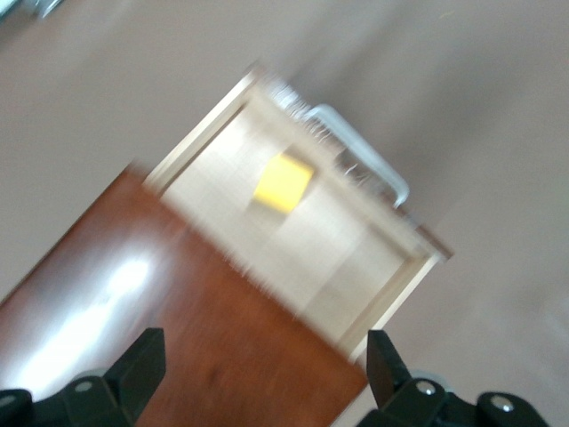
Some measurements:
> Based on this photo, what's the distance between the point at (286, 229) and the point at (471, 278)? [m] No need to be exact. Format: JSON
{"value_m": 0.37}
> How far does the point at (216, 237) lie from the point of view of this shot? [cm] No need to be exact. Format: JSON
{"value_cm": 45}
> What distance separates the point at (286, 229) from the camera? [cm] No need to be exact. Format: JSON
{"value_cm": 46}
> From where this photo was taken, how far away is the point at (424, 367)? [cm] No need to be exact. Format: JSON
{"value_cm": 60}
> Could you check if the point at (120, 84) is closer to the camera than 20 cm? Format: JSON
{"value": false}
